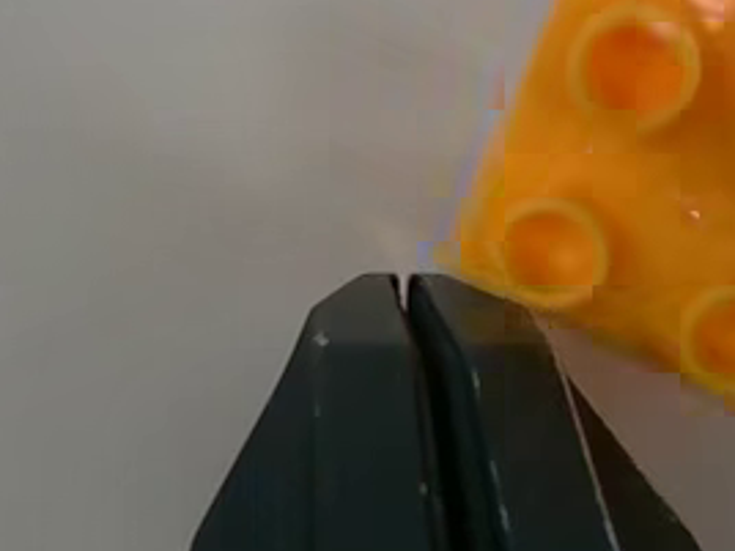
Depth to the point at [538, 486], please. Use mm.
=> 66 mm
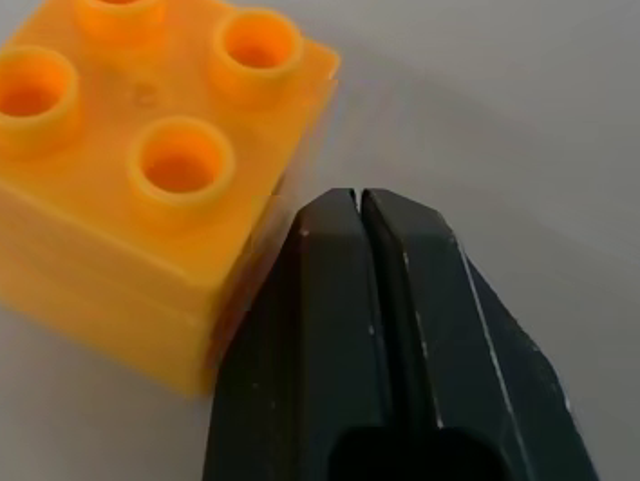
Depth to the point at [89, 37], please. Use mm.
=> 81 mm
